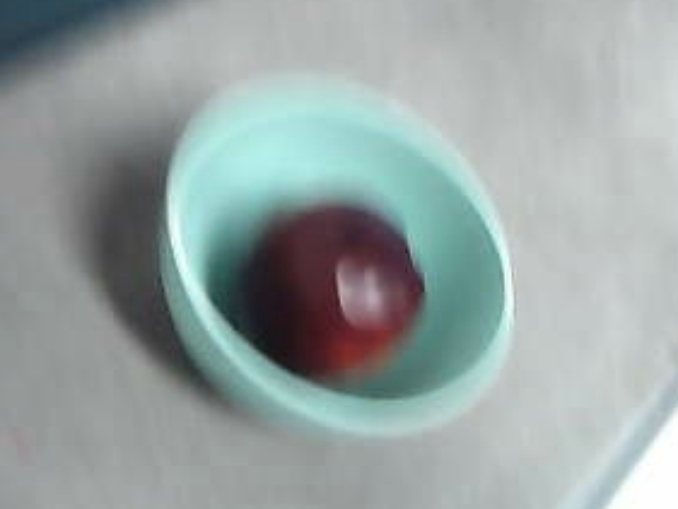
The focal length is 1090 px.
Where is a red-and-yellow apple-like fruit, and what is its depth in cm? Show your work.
Location: (334, 281)
Edge pixels: (292, 370), (371, 212)
Span in pixels = √((371 − 292)² + (370 − 212)²) = 177 px
Actual span ≈ 5.8 cm
Distance = focal length × actual span / span in pixels = 1090 × 5.8 / 177 = 35.7 cm
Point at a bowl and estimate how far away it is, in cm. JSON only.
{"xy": [273, 148], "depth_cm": 38.1}
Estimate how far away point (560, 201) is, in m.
0.485
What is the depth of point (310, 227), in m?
0.353
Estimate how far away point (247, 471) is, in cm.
36.6
